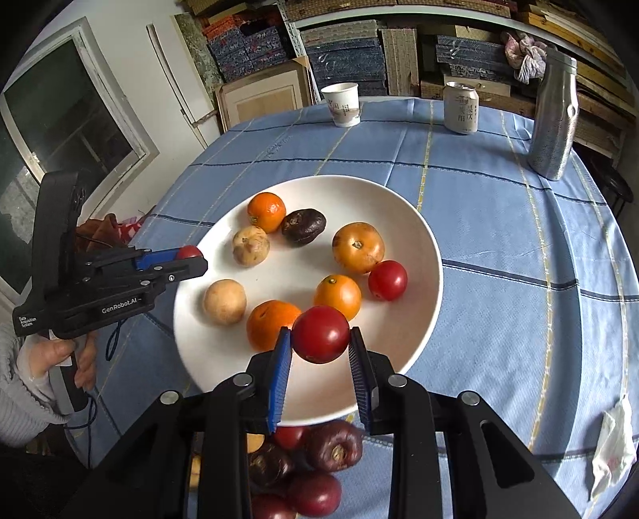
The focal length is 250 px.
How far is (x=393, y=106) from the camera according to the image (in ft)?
1.433

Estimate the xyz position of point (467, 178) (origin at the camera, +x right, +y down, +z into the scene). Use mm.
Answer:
(196, -126, 272)

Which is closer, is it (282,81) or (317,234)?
(317,234)

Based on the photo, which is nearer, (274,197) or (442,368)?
(442,368)

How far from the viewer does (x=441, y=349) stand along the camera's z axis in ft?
0.575

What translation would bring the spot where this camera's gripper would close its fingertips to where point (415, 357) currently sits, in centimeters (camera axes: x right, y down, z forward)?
(6.0, 1.8, 1.6)

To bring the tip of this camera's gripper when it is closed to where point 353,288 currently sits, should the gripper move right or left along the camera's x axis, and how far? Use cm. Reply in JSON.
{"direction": "right", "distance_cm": 2.3}

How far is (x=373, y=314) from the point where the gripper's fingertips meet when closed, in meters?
0.082

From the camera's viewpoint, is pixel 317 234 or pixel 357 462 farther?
pixel 317 234

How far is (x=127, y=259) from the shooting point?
0.574 feet

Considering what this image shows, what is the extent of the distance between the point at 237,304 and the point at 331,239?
4.56 inches

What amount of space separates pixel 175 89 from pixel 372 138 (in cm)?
139.8

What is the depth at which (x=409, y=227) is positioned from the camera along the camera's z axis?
216 mm

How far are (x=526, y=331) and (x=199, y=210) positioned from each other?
1.582ft

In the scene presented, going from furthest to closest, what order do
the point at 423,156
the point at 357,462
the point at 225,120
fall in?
the point at 225,120 → the point at 423,156 → the point at 357,462

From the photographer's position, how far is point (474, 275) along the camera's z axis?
201mm

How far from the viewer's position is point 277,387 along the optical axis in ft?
0.252

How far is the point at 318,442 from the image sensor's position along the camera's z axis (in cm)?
13.5

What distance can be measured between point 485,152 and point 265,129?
0.500m

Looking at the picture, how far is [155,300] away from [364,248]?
0.964 feet

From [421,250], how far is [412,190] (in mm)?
121

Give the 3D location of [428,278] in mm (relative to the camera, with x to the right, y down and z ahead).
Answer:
(85, 5, 181)

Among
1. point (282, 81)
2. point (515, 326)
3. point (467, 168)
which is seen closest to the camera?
point (515, 326)

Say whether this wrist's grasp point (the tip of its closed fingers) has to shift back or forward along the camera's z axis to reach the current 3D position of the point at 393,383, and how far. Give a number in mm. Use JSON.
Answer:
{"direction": "back", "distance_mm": 56}

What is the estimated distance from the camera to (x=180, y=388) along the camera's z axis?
20.9cm

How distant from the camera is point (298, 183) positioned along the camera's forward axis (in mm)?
283

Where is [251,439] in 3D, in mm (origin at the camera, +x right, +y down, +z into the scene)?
(-48, 115, 136)
